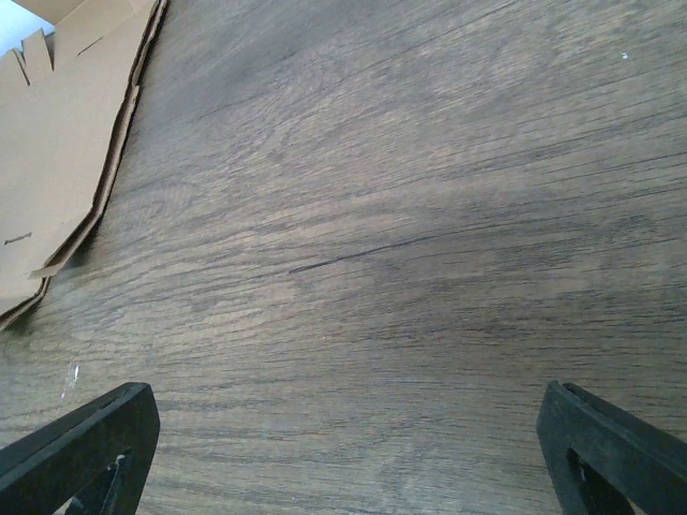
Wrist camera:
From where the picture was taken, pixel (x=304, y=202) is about 225 millimetres away.
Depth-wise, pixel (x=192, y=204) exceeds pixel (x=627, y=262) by 144 millimetres.
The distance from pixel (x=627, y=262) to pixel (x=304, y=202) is 147 millimetres.
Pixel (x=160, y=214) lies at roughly 297 millimetres from the camera.
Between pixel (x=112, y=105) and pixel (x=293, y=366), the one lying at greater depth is pixel (x=112, y=105).
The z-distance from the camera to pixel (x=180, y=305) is 252 millimetres.
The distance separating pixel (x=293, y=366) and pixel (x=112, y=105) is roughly 355 millimetres.
